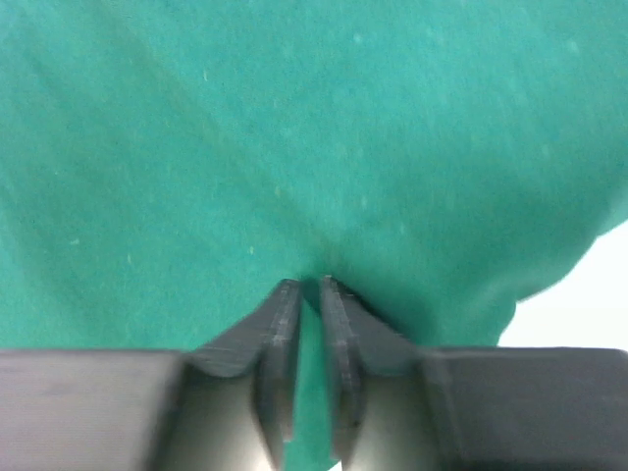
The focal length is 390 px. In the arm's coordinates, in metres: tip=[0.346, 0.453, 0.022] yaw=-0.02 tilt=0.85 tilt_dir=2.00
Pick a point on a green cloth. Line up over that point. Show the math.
Green cloth: at (422, 151)
Going straight down, the gripper lands at: (310, 279)
Offset right in the image ≈ 0.042 m
Offset up in the image ≈ 0.049 m
Image right, in the arm's axes = (cos(yaw), sin(yaw)) = (cos(-0.02), sin(-0.02)) = (1.000, -0.020)
Image up, in the arm's axes = (-sin(yaw), cos(yaw)) = (0.020, 1.000)
Move = offset right × image right + offset up × image up = 0.042 × (1.000, -0.020) + 0.049 × (0.020, 1.000) = (0.043, 0.048) m
New position = tip + move = (0.346, 0.453) + (0.043, 0.048) = (0.389, 0.501) m
Distance to move = √(0.043² + 0.048²) = 0.064 m
Lined up to begin with (within 0.02 m)? 0.064 ≥ 0.02, so no
